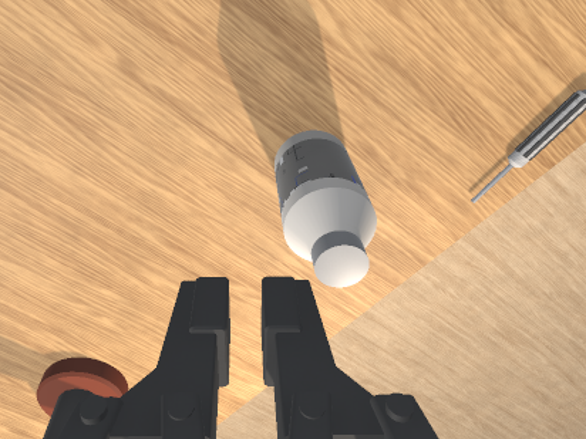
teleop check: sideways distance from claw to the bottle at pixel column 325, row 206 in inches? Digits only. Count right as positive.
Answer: 1.8
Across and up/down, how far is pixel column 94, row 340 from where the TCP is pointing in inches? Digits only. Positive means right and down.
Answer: -5.8, 10.7
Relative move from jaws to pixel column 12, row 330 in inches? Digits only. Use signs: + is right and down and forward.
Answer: -8.9, 10.1, 9.1
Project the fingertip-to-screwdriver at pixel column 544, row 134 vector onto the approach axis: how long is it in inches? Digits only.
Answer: 8.5
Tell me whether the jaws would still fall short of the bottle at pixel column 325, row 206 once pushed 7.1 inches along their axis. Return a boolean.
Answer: False
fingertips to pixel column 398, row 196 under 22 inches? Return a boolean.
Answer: True
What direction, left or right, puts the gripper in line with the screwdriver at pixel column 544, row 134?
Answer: right
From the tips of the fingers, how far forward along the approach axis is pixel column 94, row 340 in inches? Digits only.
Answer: 9.1
